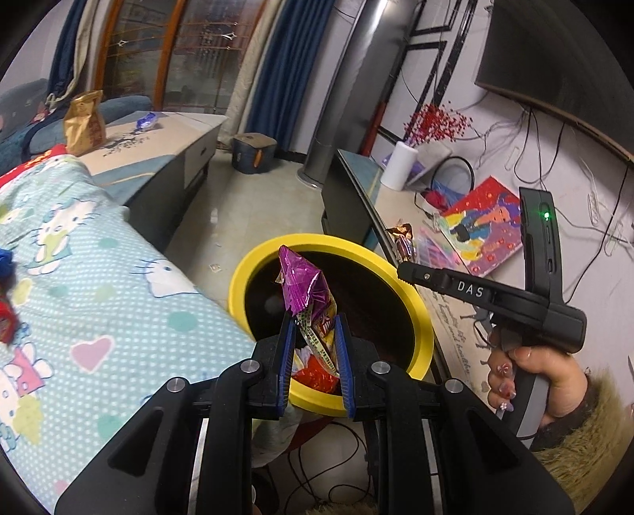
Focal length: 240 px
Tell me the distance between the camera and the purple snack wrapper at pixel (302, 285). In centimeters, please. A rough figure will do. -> 11
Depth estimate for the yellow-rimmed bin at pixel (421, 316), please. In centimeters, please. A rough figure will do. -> 31
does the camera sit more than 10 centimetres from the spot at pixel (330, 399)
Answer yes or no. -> Yes
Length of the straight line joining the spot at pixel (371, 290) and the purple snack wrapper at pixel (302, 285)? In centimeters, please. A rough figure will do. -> 30
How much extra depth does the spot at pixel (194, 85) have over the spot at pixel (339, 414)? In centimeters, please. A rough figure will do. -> 141
